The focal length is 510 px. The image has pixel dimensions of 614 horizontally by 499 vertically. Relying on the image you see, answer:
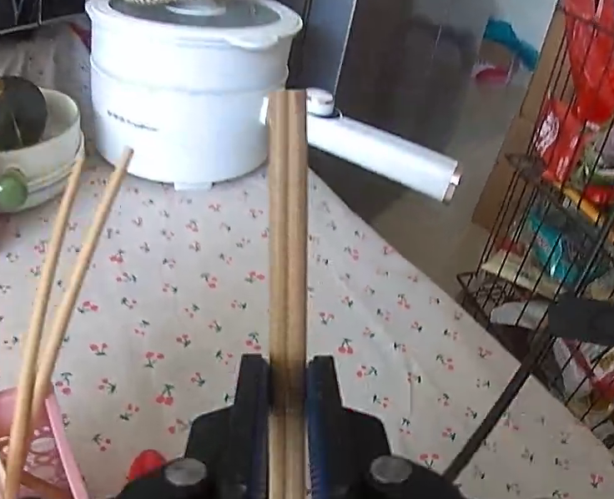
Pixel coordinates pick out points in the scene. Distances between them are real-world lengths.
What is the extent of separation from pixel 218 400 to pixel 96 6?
0.40 meters

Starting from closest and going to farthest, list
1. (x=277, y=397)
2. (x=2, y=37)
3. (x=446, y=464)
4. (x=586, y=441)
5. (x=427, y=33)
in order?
(x=277, y=397) → (x=446, y=464) → (x=586, y=441) → (x=2, y=37) → (x=427, y=33)

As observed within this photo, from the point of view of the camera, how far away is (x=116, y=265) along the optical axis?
43.0 cm

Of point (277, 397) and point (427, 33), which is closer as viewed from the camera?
point (277, 397)

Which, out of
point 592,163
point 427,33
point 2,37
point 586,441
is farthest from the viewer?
point 427,33

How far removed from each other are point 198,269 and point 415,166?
0.23 m

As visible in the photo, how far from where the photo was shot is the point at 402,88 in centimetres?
89.4

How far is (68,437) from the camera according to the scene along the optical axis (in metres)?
0.29

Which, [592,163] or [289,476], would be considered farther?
[592,163]

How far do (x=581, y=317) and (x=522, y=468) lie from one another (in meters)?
0.20

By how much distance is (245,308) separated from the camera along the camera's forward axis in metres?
0.42

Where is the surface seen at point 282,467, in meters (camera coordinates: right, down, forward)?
(-0.006, 0.055, 0.121)

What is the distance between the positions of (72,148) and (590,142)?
51.9 centimetres

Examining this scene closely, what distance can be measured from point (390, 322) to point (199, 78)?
0.28 meters

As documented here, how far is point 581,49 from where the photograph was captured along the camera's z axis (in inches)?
17.55

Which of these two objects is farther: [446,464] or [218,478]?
[446,464]

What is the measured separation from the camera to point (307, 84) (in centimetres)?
68.7

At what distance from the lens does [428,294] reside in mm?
484

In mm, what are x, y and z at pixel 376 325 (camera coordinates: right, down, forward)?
(60, 65, 439)

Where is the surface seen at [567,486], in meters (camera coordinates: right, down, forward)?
(0.199, 0.178, 0.322)

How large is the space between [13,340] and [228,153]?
29.0 cm

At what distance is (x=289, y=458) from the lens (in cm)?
12.1

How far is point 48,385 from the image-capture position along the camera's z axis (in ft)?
0.67
